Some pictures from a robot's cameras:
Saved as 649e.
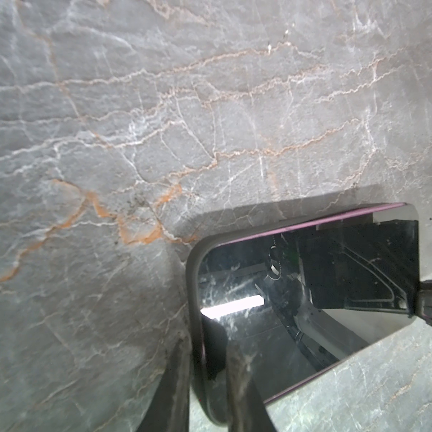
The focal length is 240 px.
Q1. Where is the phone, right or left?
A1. right

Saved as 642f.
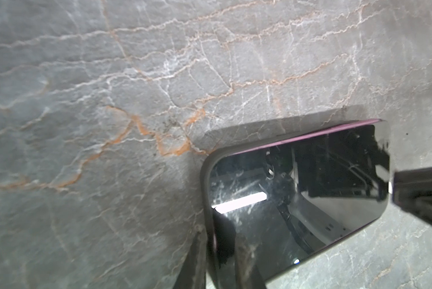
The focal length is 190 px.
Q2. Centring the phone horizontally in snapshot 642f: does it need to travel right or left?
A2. left

